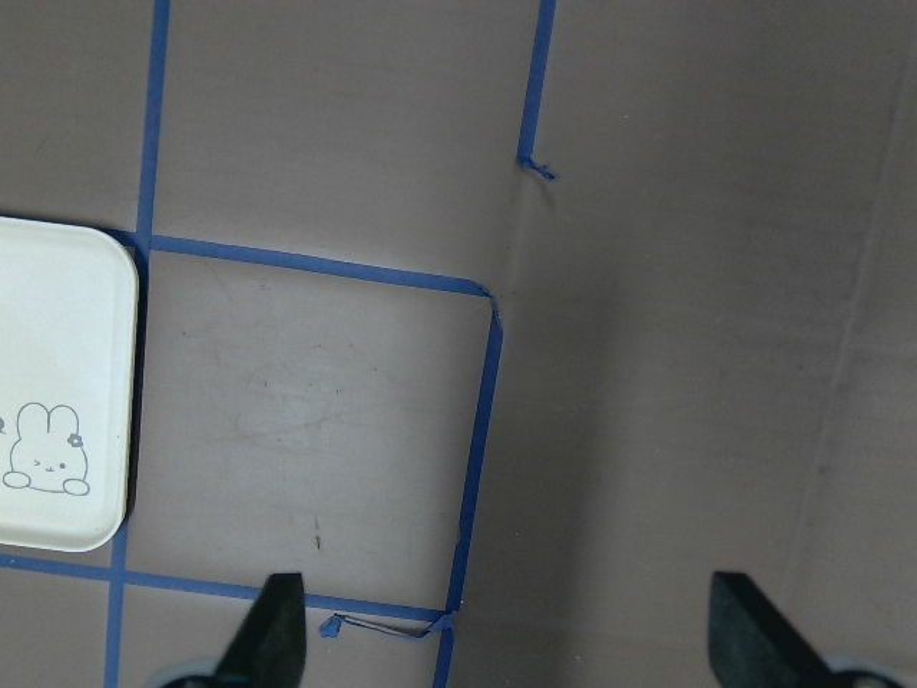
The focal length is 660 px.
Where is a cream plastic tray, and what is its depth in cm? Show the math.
Pixel: (68, 278)
Opposite edges: (68, 227), (68, 549)
Size in the image = 549 - 227 = 322 px
Actual size: about 22.5 cm
Depth = focal length * actual size / size in the image = 660 * 22.5 / 322 = 46.1 cm
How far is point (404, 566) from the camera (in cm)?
47.8
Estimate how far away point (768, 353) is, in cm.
45.9
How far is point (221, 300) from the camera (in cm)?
44.6
